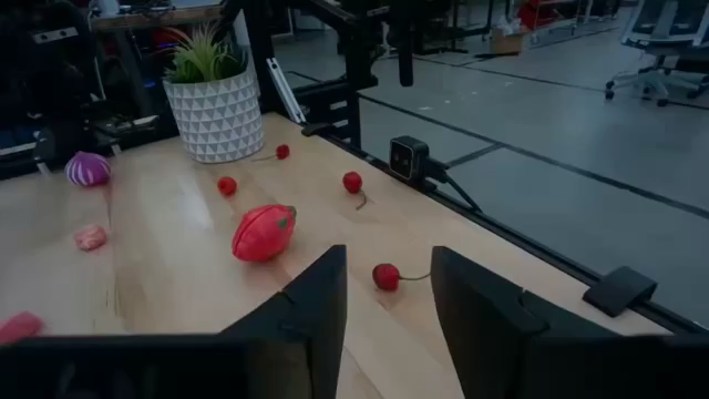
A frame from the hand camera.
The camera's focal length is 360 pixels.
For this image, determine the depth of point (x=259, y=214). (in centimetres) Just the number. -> 34.8
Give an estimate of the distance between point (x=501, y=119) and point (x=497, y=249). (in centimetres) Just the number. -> 278.2
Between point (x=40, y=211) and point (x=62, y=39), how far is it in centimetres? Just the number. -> 22.7
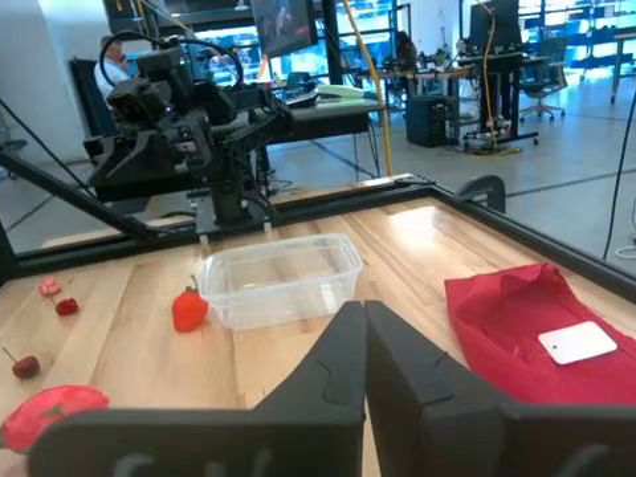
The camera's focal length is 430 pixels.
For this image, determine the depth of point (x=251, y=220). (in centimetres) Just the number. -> 73.3
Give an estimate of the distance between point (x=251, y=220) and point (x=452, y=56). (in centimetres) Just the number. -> 458.5
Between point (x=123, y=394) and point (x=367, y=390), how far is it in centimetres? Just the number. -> 37.0
